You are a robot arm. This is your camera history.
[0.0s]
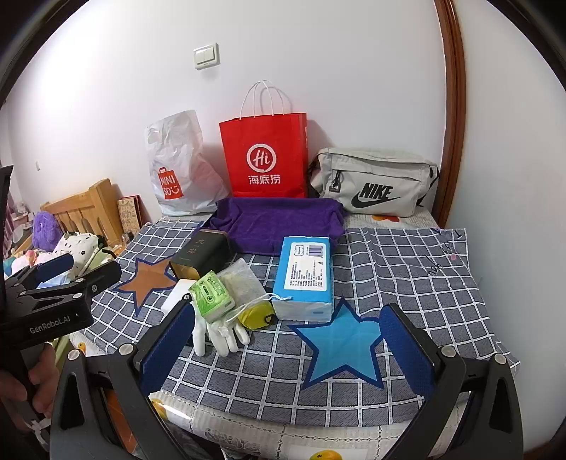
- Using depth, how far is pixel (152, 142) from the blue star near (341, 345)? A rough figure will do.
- 676 mm.
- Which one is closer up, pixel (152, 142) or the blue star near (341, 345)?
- The blue star near (341, 345).
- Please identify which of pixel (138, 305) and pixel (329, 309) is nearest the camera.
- Pixel (329, 309).
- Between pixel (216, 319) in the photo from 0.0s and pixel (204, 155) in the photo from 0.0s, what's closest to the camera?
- Pixel (216, 319) in the photo from 0.0s.
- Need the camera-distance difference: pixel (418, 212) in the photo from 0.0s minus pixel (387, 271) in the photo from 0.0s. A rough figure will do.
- 199 mm.
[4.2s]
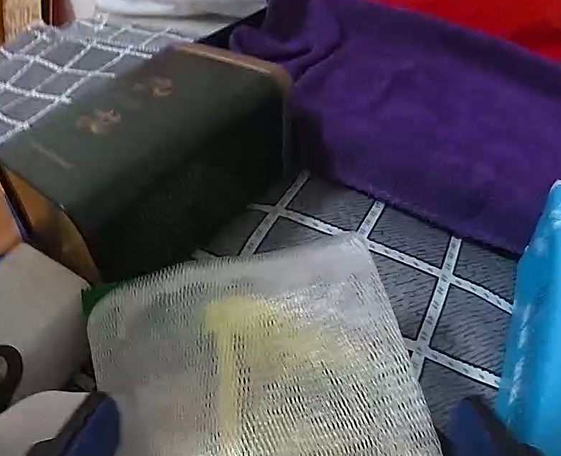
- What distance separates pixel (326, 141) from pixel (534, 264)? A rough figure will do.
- 114 mm.
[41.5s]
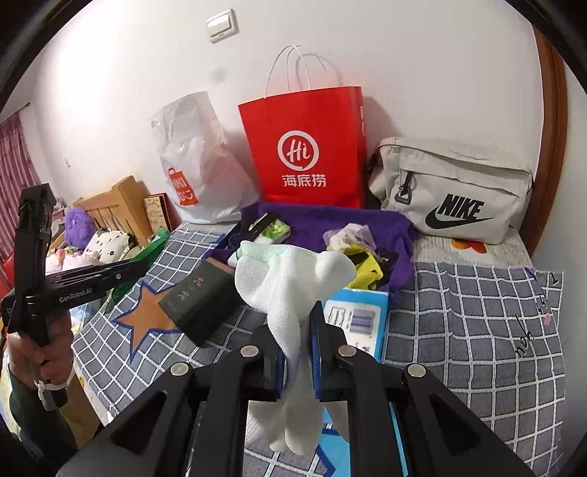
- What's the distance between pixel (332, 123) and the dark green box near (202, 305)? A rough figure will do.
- 363 mm.
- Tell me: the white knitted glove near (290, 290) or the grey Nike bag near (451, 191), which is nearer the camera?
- The white knitted glove.
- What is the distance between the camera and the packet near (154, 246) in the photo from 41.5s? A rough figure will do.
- 225 mm.
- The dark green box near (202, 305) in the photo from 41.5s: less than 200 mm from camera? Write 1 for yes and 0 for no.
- 0
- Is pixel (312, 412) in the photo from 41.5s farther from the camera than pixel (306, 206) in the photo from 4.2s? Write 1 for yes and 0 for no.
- 0
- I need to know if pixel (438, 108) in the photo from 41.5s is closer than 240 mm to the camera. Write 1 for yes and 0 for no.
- 0
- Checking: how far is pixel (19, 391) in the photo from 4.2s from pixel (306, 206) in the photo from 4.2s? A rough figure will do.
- 154 mm.
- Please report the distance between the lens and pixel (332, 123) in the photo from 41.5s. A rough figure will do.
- 354 mm.
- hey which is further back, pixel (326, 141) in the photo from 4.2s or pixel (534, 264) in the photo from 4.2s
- Pixel (326, 141) in the photo from 4.2s.
